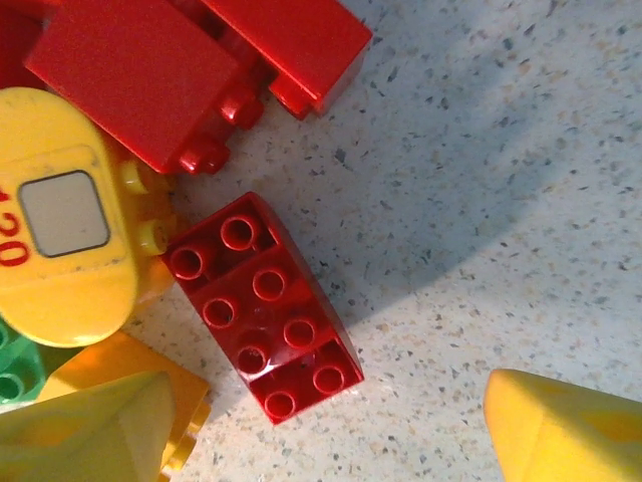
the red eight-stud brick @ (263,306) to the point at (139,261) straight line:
3.4 cm
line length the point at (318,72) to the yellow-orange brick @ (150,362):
10.2 cm
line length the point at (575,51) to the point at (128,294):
14.3 cm
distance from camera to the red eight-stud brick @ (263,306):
10.9 cm
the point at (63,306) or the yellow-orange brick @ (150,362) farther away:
The yellow-orange brick @ (150,362)
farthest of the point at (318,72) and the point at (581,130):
The point at (581,130)
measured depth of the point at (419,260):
12.7 cm
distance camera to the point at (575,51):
11.5 cm
